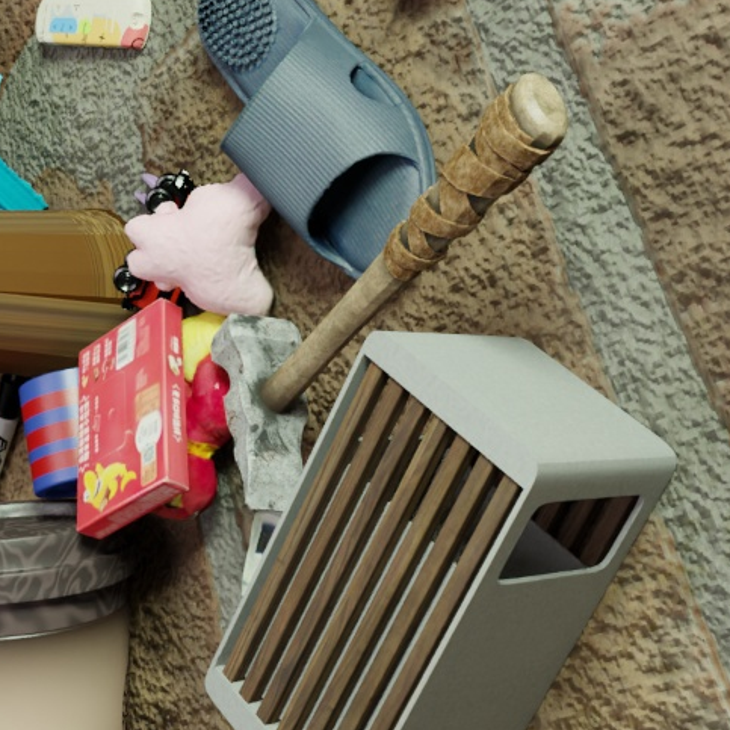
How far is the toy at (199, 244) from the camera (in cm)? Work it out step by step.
Edges: (123, 227), (260, 227)
True size ≈ 8.7 cm
Size in the image = 260 − 123 = 137 px
Focal length ≈ 1390 px
Distance = focal length × true size ÷ size in the image = 1390 × 8.7 ÷ 137 = 88.3 cm
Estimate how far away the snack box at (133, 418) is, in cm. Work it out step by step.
Edges: (134, 313), (134, 521)
True size ≈ 13.3 cm
Size in the image = 521 − 313 = 208 px
Distance = focal length × true size ÷ size in the image = 1390 × 13.3 ÷ 208 = 88.9 cm
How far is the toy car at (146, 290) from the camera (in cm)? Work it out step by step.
Edges: (147, 174), (141, 308)
True size ≈ 9.1 cm
Size in the image = √((147 − 141)² + (308 − 174)²) = 134 px
Distance = focal length × true size ÷ size in the image = 1390 × 9.1 ÷ 134 = 94.4 cm
